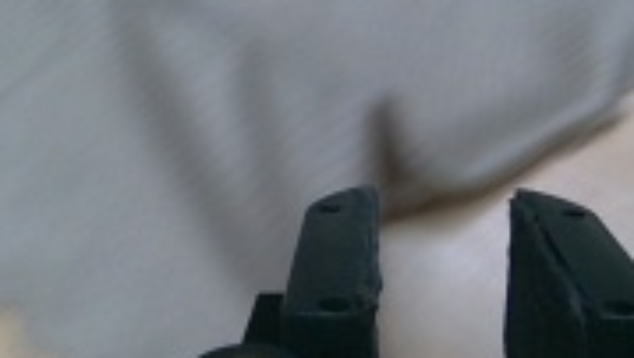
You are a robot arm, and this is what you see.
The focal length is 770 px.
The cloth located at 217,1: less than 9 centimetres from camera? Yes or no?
no
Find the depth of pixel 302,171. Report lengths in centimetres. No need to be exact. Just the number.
16
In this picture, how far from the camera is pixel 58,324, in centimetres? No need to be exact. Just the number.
15
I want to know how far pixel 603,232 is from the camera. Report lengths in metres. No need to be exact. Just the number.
0.09
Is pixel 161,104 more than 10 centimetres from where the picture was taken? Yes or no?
yes
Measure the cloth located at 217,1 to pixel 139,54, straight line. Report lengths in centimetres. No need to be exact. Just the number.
2
